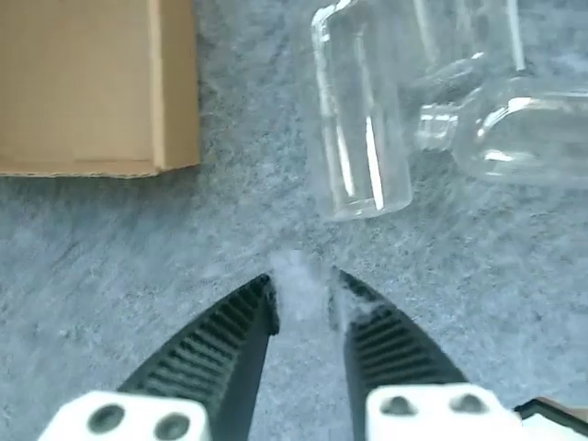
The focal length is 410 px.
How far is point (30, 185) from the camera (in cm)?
24.8
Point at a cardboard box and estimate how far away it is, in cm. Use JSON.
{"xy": [98, 91], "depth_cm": 22.4}
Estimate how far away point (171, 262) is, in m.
0.237
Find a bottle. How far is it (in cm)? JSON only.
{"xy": [517, 130], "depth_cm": 18.5}
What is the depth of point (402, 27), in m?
0.187
